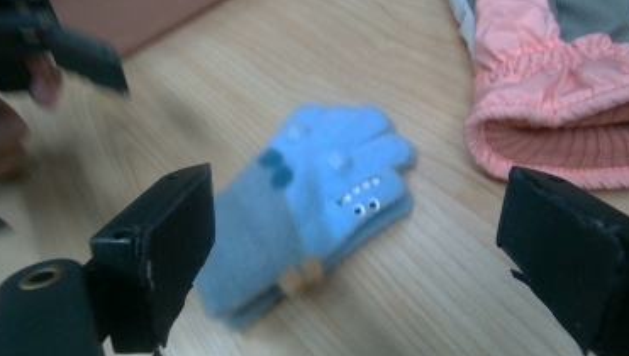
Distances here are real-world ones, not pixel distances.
distance between the spot at (12, 221) and the spot at (402, 60) - 27.5cm
the spot at (402, 60) camera distance - 25.5cm
distant one of the spot at (224, 168), the spot at (602, 100) - The spot at (224, 168)
the spot at (550, 124) observed depth - 15.2cm
the spot at (328, 122) camera distance - 21.6cm
viewer distance to the spot at (12, 221) - 23.4cm
estimated depth of the spot at (160, 19) - 32.5cm
